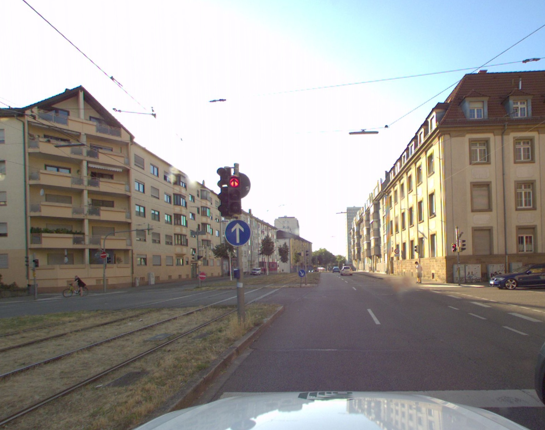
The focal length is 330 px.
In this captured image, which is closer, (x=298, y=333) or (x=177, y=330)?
(x=298, y=333)

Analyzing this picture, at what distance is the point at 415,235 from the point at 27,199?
1388 inches

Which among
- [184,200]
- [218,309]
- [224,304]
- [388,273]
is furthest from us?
[184,200]

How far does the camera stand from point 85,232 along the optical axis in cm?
3428

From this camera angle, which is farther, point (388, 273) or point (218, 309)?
point (388, 273)

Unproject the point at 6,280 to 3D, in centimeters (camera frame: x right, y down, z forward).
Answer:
(-2327, 610, 3288)

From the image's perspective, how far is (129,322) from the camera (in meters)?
9.99

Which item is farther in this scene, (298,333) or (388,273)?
(388,273)

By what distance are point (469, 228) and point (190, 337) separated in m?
23.1

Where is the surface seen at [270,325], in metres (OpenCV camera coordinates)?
(-0.01, 2.80, 8.30)

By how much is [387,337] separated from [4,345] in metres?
8.05

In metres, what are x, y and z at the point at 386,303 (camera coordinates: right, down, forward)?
(4.48, 3.38, 12.12)

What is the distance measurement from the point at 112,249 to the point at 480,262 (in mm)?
34447

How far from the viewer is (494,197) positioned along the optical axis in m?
23.2

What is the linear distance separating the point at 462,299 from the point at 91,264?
33.0 m

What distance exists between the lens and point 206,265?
5888 centimetres

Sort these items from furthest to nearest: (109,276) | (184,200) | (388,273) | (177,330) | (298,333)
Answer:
(184,200) → (388,273) → (109,276) → (177,330) → (298,333)

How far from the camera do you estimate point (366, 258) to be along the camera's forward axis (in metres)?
67.1

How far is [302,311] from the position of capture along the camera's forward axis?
10.6m

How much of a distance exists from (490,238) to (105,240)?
34463 millimetres

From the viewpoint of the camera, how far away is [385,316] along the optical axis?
913 cm

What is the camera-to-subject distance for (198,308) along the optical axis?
39.8ft

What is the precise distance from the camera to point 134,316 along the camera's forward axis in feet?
36.1
